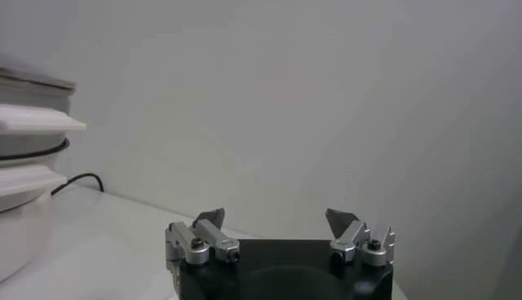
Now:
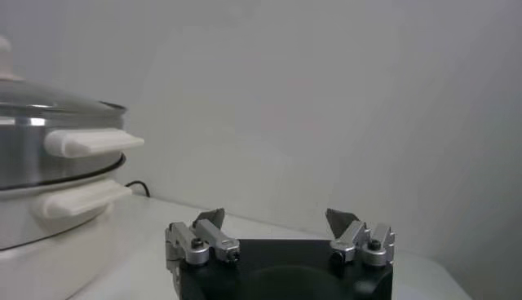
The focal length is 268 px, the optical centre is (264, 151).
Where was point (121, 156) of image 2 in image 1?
[64, 142]
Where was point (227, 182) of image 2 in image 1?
[186, 180]
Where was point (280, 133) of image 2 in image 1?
[244, 133]
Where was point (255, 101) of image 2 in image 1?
[221, 99]
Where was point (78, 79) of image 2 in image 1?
[31, 59]
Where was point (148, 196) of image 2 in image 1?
[102, 190]
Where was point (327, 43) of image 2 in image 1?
[296, 47]
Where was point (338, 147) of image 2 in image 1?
[301, 151]
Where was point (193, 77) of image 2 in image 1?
[159, 69]
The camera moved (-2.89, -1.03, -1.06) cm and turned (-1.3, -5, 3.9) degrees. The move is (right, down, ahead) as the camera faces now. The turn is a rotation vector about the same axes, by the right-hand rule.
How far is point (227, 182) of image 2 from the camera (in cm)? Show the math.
Match in image 1: (186, 180)
Lens distortion: small
Corrected for the turn = (186, 180) rotated by (1.3, 5, -3.9) degrees = (213, 178)
Shift in x = 213 − 227 = -14 px
Pixels from centre = 213 − 264 = -51 px
Depth = (focal length × move right − pixels from centre × move ahead) ÷ shift = (268 × (-2.89) − (-51) × (-1.06)) ÷ (-14) = (-774.52 − 54.06) ÷ (-14) = -828.58 ÷ (-14) = 59.2 cm
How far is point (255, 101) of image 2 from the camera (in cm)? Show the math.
Match in image 1: (221, 99)
Lens distortion: small
Corrected for the turn = (221, 99) rotated by (1.3, 5, -3.9) degrees = (241, 95)
Shift in x = 241 − 255 = -14 px
Pixels from centre = 241 − 264 = -23 px
Depth = (focal length × move right − pixels from centre × move ahead) ÷ shift = (268 × (-2.89) − (-23) × (-1.06)) ÷ (-14) = (-774.52 − 24.38) ÷ (-14) = -798.9 ÷ (-14) = 57.1 cm
